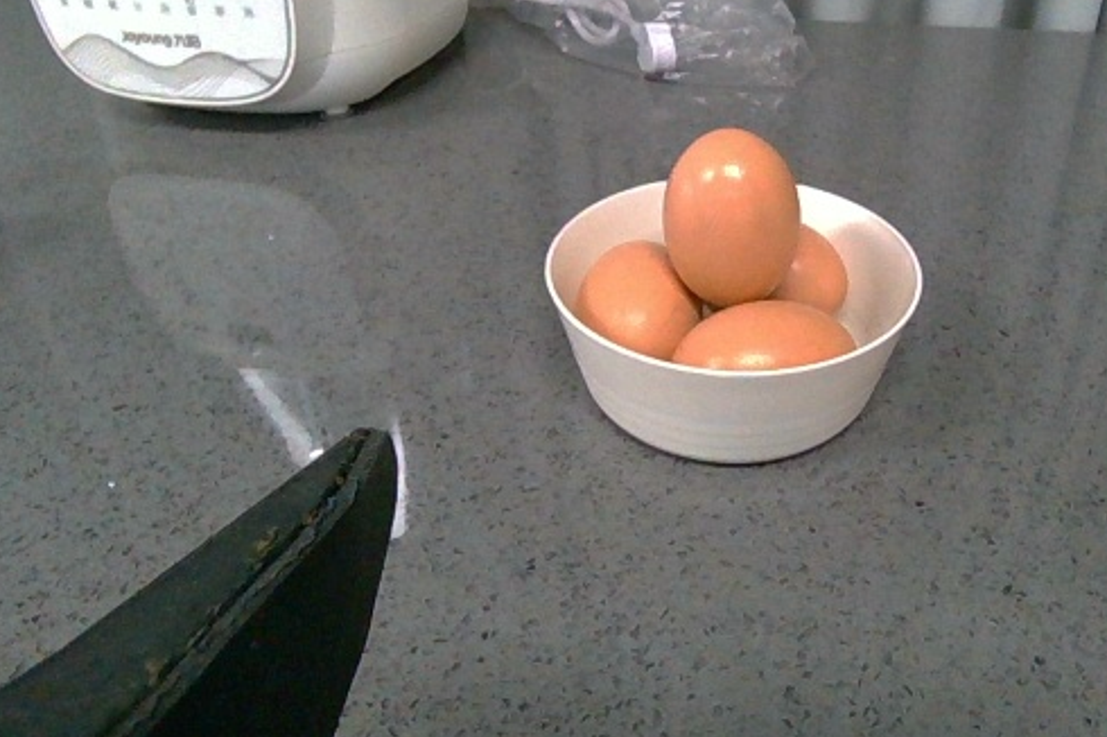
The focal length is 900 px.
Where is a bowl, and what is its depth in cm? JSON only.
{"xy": [728, 417], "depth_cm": 24.8}
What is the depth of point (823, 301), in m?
0.302
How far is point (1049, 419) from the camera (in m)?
0.289
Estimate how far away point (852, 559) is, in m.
0.240
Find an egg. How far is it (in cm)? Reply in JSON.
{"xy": [733, 206], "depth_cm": 26.3}
